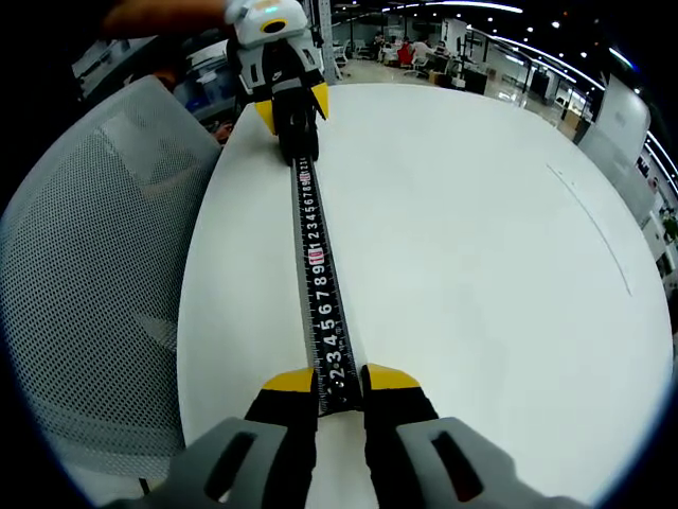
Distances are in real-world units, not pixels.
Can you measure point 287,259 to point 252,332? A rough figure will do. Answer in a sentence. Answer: That's roughly 62 mm.
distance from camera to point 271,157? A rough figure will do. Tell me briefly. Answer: Somewhere near 260 mm.
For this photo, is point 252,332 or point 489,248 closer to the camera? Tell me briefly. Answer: Should be point 252,332.
